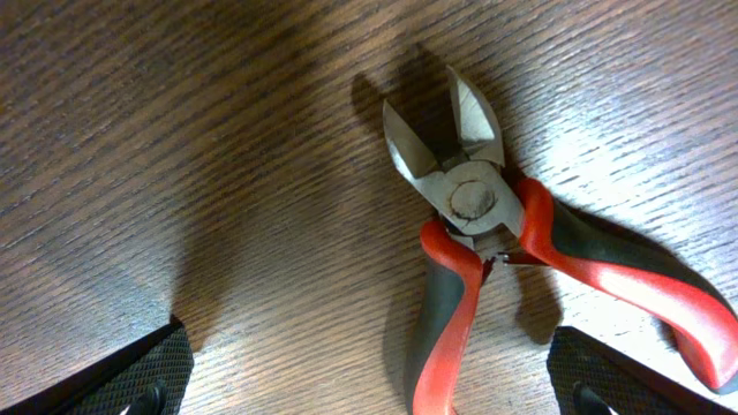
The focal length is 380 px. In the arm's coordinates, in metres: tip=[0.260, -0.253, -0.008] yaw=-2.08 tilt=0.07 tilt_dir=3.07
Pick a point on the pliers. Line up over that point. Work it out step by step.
Pliers: at (629, 270)
Spot straight below the gripper: (364, 336)
Gap right in the image ~ 0.052 m
Gap up in the image ~ 0.030 m
Image right, in the arm's axes = (cos(yaw), sin(yaw)) = (cos(-2.08), sin(-2.08)) = (-0.487, -0.873)
Image up, in the arm's axes = (-sin(yaw), cos(yaw)) = (0.873, -0.487)
Move = gap right * image right + gap up * image up = 0.052 * (-0.487, -0.873) + 0.030 * (0.873, -0.487) = (0.001, -0.060) m
New position = tip + move = (0.260, -0.253) + (0.001, -0.060) = (0.261, -0.313) m
Distance to move = sqrt(0.001**2 + (-0.060)**2) = 0.060 m
Lined up before the move (within 0.02 m)? 0.060 >= 0.02, so no
